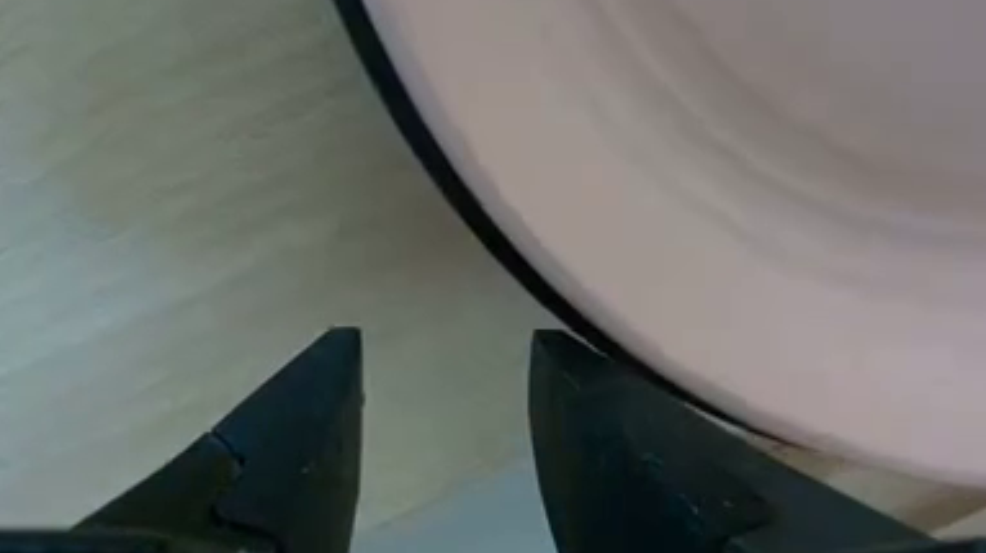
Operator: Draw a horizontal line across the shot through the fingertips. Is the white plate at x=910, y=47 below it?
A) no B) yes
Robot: A
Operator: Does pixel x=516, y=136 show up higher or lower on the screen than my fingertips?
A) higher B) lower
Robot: A
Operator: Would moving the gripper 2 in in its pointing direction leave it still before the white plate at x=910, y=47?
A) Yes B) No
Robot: B
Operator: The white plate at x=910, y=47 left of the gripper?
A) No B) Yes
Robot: A
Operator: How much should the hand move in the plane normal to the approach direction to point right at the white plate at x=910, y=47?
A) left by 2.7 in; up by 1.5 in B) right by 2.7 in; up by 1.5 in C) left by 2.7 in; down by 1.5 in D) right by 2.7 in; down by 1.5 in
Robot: B
